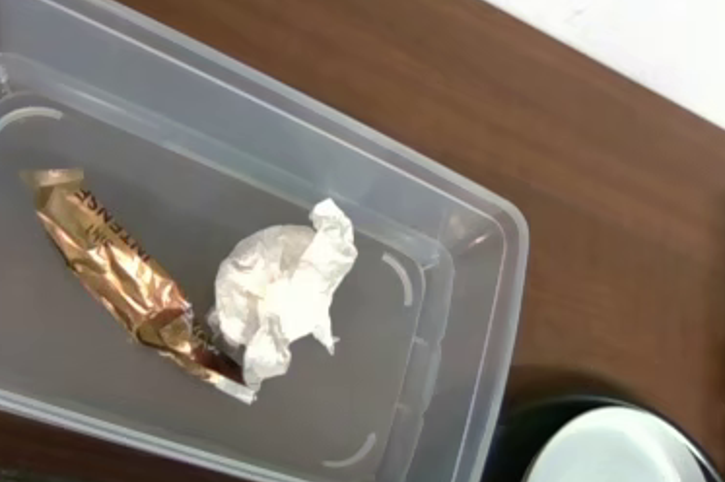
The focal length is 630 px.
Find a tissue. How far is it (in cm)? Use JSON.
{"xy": [286, 267], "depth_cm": 36.3}
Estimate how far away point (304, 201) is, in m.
0.421
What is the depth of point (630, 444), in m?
0.493
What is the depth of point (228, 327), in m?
0.352
